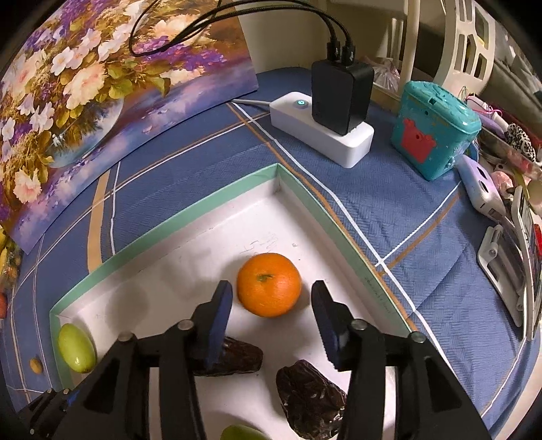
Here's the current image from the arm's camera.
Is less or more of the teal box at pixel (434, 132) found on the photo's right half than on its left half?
more
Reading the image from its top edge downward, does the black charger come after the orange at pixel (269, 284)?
no
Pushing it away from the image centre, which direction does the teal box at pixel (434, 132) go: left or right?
right
